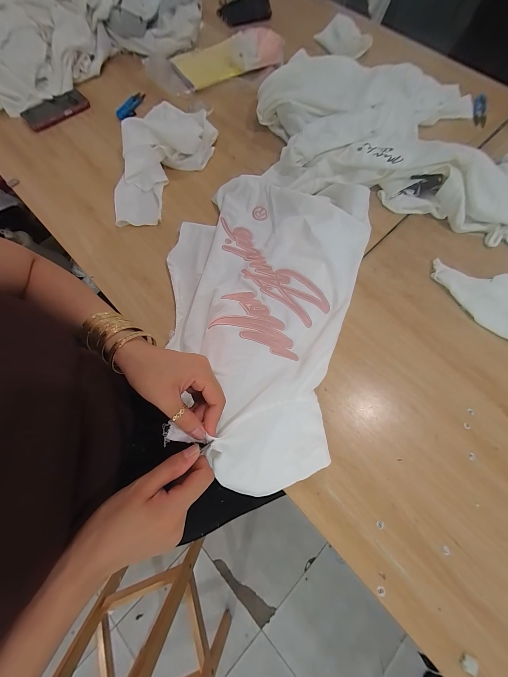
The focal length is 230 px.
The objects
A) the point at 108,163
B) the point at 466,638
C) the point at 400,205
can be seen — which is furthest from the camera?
the point at 108,163

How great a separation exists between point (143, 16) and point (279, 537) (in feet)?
6.133

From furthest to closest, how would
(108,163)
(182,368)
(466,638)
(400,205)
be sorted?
(108,163), (400,205), (466,638), (182,368)

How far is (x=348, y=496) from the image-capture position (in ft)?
1.118

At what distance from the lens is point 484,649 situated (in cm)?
28.9

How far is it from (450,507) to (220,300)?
0.479 meters

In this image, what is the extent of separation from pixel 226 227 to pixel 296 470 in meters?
0.472

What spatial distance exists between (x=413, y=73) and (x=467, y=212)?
424 mm

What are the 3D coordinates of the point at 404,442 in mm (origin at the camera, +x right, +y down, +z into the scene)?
(242, 167, 365)

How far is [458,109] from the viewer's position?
587 millimetres

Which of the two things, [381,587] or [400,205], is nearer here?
[381,587]

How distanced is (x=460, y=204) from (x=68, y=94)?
1096mm

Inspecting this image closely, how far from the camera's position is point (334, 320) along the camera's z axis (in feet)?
1.318

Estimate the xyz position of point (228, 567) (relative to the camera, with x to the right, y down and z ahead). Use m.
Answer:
(-0.104, 0.937, 0.929)

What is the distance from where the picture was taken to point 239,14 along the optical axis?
761 mm

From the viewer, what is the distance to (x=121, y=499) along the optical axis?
0.635ft

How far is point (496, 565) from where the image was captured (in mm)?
315

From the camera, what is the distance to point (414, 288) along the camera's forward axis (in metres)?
0.450

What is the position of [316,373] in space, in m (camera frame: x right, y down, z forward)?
(0.097, 0.055, 0.353)

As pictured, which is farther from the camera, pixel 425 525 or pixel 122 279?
pixel 122 279

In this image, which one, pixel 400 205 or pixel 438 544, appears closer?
pixel 438 544

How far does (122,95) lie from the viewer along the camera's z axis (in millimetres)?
648

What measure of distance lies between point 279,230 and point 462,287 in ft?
1.218
